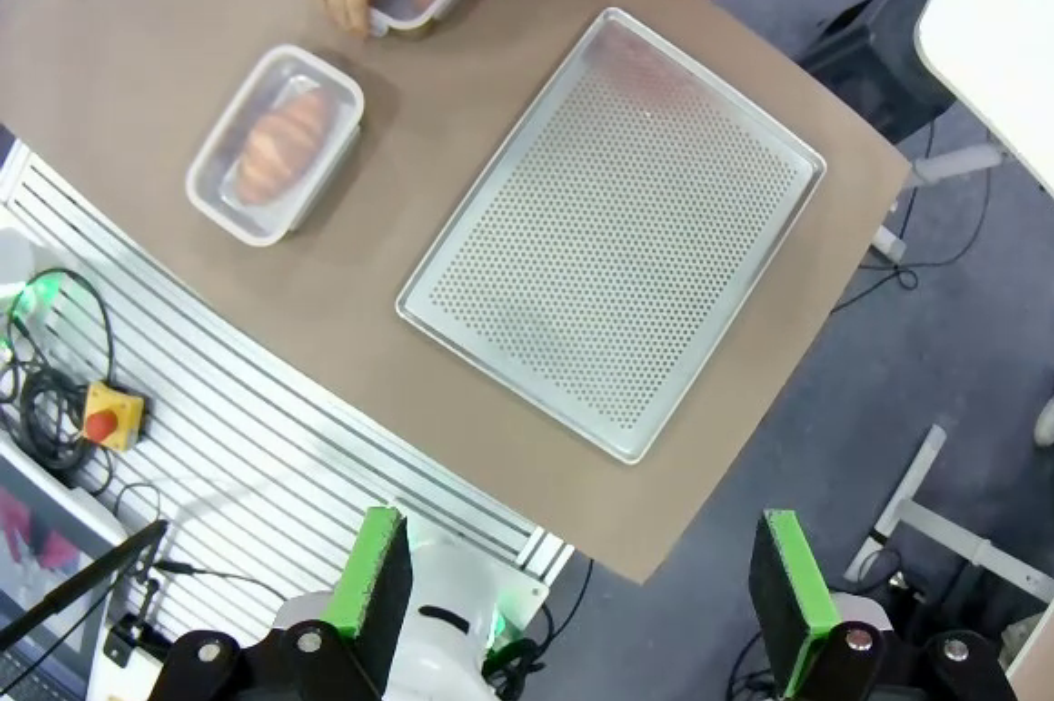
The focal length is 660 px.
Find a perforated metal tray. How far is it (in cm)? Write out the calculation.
Location: (615, 229)
Opposite edges: (496, 153), (736, 314)
Size in pixels = sqrt((736 - 496)**2 + (314 - 153)**2) = 289 px
Physical size ~ 30.8 cm
Distance = focal length * physical size / size in pixels = 660 * 30.8 / 289 = 70.3 cm
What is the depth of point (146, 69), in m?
0.61
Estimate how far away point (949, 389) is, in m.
1.73
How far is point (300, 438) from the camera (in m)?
0.80
